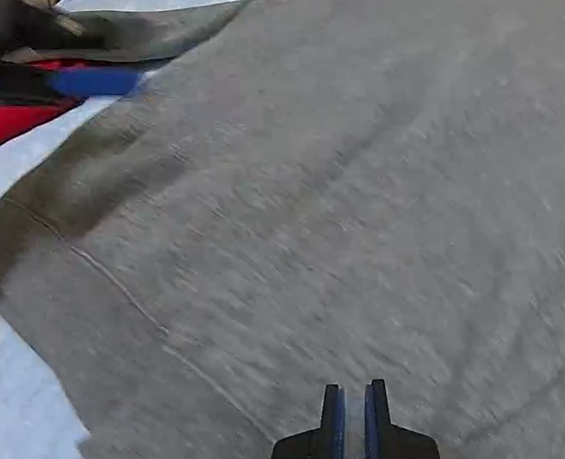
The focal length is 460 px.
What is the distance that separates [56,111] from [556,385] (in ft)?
1.72

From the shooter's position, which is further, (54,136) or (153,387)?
(54,136)

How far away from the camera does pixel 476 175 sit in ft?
0.74

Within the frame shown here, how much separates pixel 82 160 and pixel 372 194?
20.4 centimetres

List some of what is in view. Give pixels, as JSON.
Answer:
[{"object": "large grey sweater", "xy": [393, 169]}]

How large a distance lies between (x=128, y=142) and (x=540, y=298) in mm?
273

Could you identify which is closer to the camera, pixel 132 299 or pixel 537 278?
pixel 537 278

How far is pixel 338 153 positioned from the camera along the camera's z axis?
10.16 inches

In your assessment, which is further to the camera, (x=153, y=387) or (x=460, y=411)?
(x=153, y=387)

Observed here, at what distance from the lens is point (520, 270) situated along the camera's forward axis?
0.18 metres

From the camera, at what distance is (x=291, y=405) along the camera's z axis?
164 millimetres

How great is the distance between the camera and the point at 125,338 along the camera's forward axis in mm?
213

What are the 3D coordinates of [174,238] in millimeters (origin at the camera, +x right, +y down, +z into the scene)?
(-58, 4, 244)

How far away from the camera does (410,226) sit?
21.4 cm

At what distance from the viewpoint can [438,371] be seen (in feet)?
0.52

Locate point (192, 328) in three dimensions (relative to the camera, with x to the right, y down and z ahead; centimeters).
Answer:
(-4.1, 4.3, 20.3)

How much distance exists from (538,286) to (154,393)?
0.17 meters

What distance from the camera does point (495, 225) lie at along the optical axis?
0.664 ft
